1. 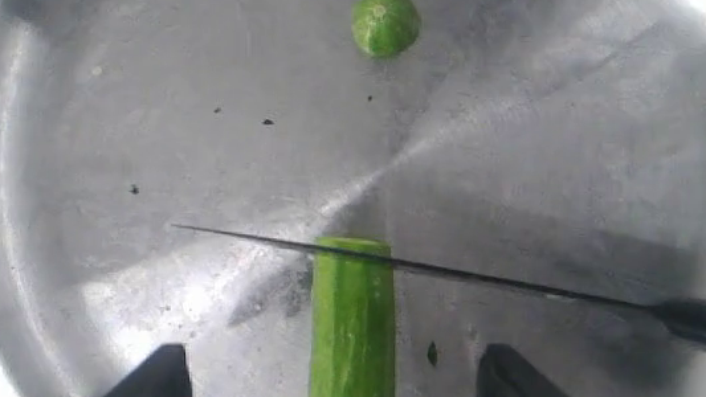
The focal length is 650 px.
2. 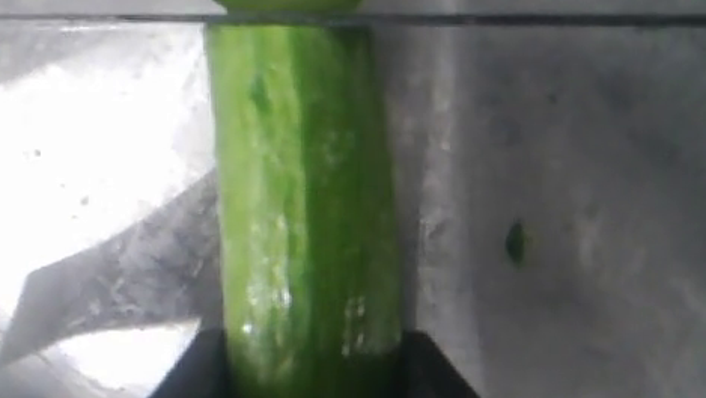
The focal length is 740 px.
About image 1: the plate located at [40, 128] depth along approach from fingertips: 98 millimeters
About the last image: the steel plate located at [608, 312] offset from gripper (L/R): Right: 52 millimeters
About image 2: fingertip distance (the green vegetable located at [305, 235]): 36 millimeters
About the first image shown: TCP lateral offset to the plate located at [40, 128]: Left: 90 millimeters
